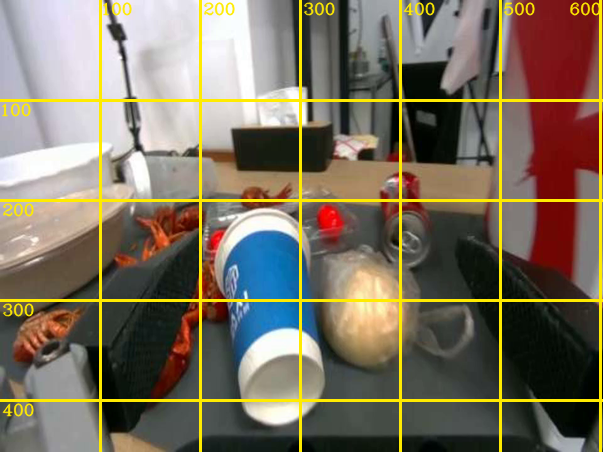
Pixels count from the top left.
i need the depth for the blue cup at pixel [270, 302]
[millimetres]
218
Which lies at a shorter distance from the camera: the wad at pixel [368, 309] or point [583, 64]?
point [583, 64]
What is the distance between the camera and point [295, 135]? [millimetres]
676
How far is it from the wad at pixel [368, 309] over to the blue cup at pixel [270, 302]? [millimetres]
80
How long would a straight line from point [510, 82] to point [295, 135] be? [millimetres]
469
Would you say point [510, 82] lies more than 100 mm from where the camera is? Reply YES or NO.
YES.
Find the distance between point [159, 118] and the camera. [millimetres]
923
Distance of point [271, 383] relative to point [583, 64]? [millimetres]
230
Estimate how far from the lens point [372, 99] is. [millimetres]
1655
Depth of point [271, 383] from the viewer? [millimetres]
204
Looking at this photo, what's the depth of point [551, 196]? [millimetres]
190
